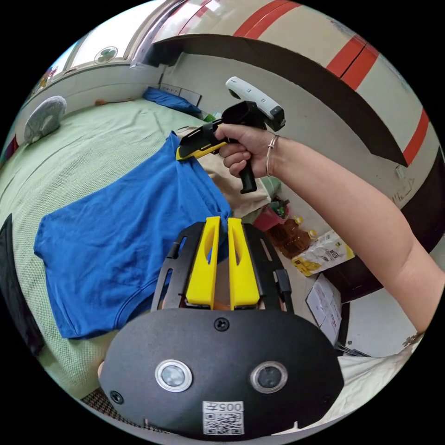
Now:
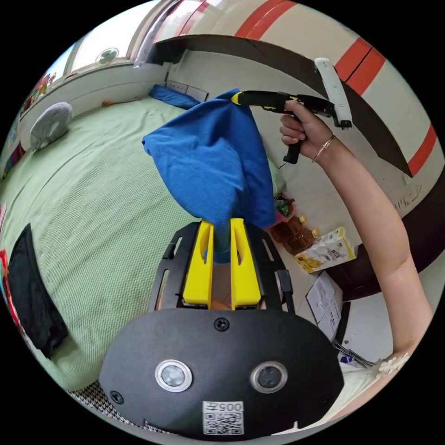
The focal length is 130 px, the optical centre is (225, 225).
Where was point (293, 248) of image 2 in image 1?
[289, 251]
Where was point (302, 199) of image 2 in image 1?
[297, 200]
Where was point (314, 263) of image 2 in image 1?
[312, 265]
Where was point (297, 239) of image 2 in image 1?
[293, 242]
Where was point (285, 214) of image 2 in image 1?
[281, 216]
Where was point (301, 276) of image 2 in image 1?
[300, 280]
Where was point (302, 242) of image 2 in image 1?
[299, 244]
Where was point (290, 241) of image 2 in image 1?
[286, 244]
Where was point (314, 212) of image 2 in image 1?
[310, 213]
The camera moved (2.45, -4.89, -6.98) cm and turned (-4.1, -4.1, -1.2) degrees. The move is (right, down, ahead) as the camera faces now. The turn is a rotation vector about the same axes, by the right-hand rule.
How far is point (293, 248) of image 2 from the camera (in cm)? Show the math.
Match in image 1: (289, 251)
Lens distortion: too large to triangulate
Depth by eye ~ 134.1 cm
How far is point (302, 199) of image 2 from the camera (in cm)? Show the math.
Match in image 1: (297, 200)
Lens distortion: too large to triangulate
Depth by eye ~ 110.4 cm
